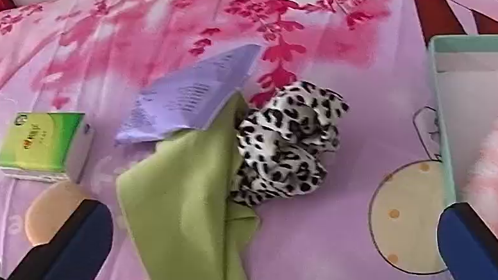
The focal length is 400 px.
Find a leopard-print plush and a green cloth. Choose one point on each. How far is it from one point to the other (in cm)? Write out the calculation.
Leopard-print plush: pixel (284, 138), depth ≈ 17.4 cm
Green cloth: pixel (188, 233), depth ≈ 17.6 cm
Offset across the image ≈ 6.5 cm
Depth offset = 17.6 - 17.4 = 0.2 cm
Total distance = sqrt(offset across the image^2 + depth offset^2) = sqrt(6.5^2 + 0.2^2) = 6.5 cm
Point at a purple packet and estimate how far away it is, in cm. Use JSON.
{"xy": [184, 100], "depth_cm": 19.1}
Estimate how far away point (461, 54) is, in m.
0.235
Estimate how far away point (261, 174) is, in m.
0.171
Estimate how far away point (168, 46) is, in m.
0.305
